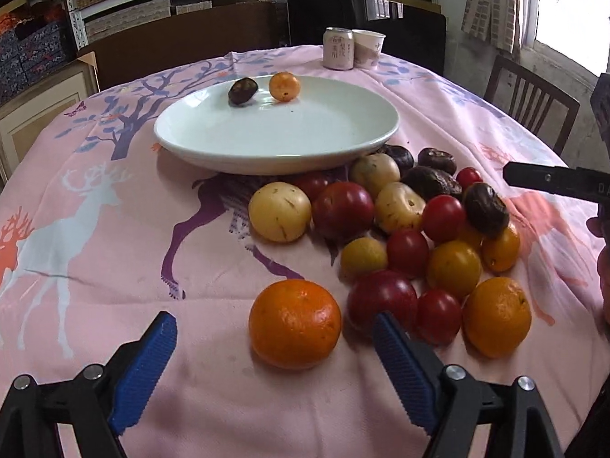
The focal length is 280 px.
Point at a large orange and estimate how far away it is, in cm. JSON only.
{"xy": [295, 324], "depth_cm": 11.4}
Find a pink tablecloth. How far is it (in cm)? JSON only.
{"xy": [96, 260], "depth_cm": 18.5}
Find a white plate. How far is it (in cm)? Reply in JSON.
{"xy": [346, 134], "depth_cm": 26.7}
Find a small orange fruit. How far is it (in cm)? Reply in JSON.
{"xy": [284, 86], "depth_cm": 31.4}
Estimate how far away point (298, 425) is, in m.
0.113
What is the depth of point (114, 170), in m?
0.269
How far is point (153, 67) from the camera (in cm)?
94.2
